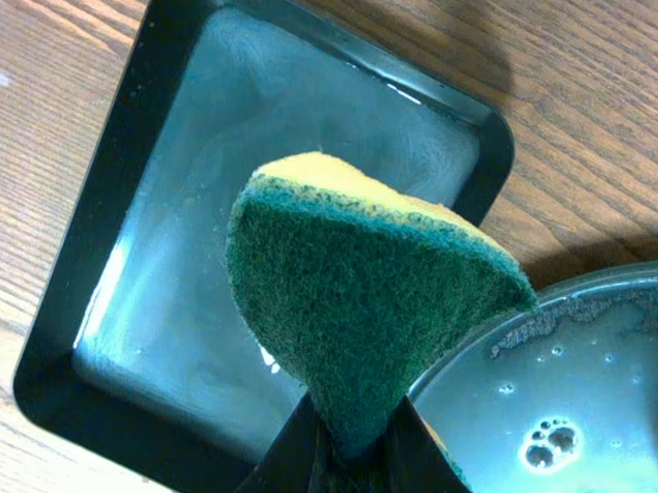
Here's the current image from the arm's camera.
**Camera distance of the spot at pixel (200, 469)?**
About 288 millimetres.

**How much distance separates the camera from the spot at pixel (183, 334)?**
About 292 millimetres.

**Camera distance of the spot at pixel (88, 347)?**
About 301 millimetres.

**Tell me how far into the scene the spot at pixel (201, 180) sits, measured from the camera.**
About 270 millimetres.

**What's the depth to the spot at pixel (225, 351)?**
About 291 millimetres.

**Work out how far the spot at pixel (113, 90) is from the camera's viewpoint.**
About 266 millimetres.

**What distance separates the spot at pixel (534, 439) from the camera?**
About 278 millimetres.

